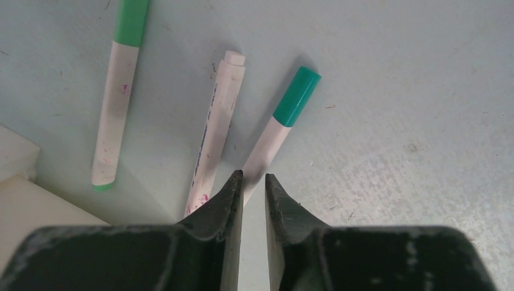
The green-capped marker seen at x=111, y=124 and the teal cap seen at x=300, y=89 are 10.6 centimetres apart.
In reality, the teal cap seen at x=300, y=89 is 1.2 centimetres wide.
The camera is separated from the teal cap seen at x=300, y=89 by 13.3 centimetres.
